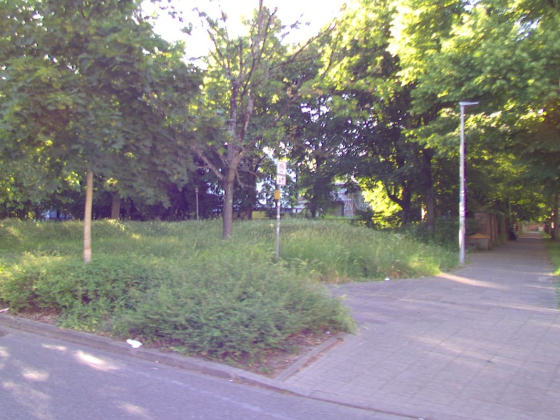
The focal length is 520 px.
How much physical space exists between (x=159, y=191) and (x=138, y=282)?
2.02 meters

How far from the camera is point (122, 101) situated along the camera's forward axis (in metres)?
8.57

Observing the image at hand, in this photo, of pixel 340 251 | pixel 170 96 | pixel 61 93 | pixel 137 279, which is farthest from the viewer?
pixel 340 251

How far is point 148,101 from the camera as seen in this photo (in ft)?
27.4

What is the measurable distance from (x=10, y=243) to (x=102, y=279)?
12.7 metres

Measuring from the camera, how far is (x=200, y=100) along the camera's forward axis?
9593mm

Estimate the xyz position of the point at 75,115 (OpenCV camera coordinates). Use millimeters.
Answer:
(-3412, -1538, 8370)

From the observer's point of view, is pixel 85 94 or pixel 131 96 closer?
pixel 85 94

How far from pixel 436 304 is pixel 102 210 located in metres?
37.4

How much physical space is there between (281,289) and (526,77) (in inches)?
456

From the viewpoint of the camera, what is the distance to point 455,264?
14.9 m

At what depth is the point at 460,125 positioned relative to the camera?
66.2ft

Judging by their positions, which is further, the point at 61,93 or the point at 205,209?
the point at 205,209

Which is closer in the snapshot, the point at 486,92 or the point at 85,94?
the point at 85,94

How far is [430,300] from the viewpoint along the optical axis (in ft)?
31.7

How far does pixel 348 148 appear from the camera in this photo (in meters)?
34.7

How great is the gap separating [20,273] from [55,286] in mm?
909

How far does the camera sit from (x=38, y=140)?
8492mm

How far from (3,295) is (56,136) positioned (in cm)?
285

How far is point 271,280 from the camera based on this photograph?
6.86m

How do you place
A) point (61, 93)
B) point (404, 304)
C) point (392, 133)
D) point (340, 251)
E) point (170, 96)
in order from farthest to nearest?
point (392, 133) > point (340, 251) > point (404, 304) > point (170, 96) > point (61, 93)

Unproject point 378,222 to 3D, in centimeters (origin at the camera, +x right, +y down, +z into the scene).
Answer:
(534, 65, 3018)

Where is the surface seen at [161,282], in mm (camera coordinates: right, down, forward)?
(-1644, 984, 7126)
